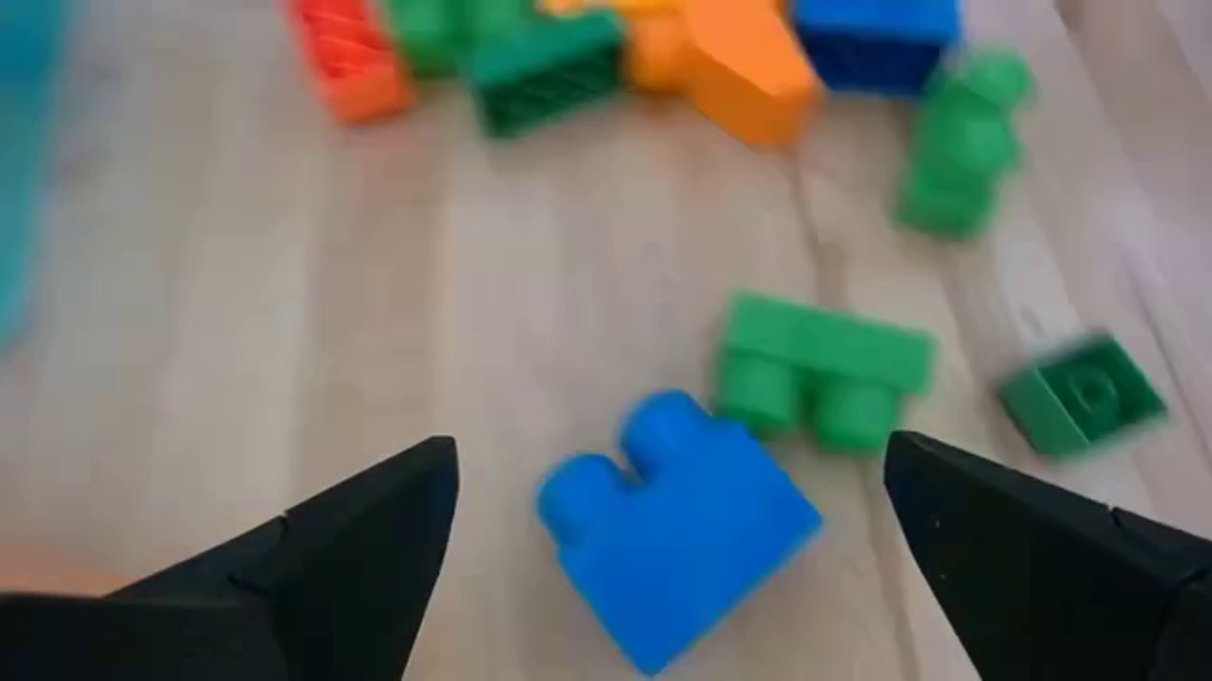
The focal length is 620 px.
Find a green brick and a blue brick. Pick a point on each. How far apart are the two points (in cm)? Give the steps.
Green brick: pixel (822, 364), depth ≈ 18.2 cm
Blue brick: pixel (677, 523), depth ≈ 16.5 cm
Offset across the image ≈ 6.2 cm
Depth offset = 18.2 - 16.5 = 1.7 cm
Distance = √(offset across the image² + depth offset²) = √(6.2² + 1.7²) = 6.4 cm
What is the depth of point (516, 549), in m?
0.195
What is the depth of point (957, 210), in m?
0.221
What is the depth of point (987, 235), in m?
0.238
